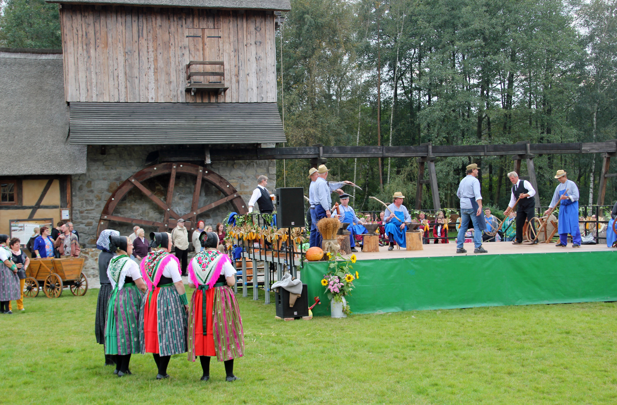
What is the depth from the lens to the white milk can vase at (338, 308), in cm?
847.7
